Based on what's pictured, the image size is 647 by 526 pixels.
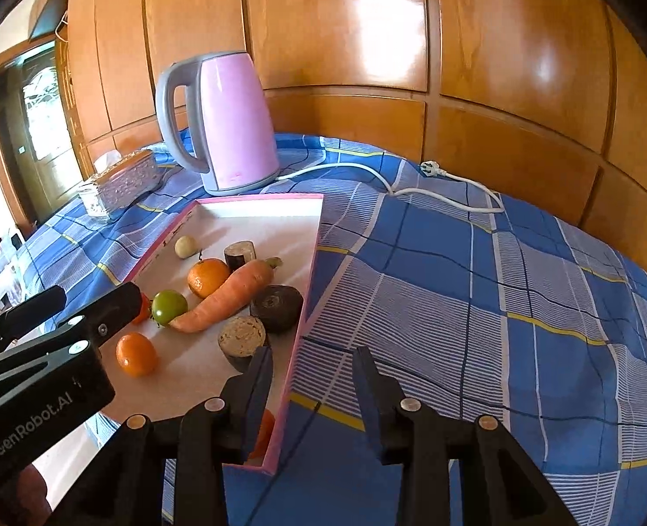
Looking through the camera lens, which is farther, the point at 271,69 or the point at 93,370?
the point at 271,69

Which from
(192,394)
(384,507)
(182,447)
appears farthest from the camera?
(192,394)

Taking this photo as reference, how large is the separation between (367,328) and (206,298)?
0.14m

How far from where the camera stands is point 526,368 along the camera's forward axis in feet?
0.56

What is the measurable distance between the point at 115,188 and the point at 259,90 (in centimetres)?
33.5

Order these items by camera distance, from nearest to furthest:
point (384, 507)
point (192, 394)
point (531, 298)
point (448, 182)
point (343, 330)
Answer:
point (384, 507)
point (192, 394)
point (343, 330)
point (531, 298)
point (448, 182)

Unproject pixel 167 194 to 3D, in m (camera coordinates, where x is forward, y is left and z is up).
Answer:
(0.465, 0.313, 0.144)

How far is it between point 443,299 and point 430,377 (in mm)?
89

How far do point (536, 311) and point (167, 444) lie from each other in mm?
325

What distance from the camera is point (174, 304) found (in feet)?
0.65

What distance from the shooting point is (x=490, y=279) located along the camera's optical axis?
0.861 ft

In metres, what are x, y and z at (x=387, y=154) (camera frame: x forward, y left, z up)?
(0.481, -0.125, 0.211)

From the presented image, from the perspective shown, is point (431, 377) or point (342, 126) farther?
point (342, 126)

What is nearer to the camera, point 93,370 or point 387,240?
point 93,370

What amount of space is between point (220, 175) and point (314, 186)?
152 millimetres

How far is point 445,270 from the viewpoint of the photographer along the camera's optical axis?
0.27 metres

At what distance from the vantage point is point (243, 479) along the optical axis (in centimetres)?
11.9

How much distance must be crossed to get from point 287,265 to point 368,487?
0.692 feet

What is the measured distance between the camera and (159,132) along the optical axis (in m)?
0.68

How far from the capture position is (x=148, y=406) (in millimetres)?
149

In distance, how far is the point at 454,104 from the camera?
38.8cm

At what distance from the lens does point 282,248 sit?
29.1 cm

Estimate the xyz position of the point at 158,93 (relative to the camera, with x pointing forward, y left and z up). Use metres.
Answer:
(0.264, 0.221, 0.239)
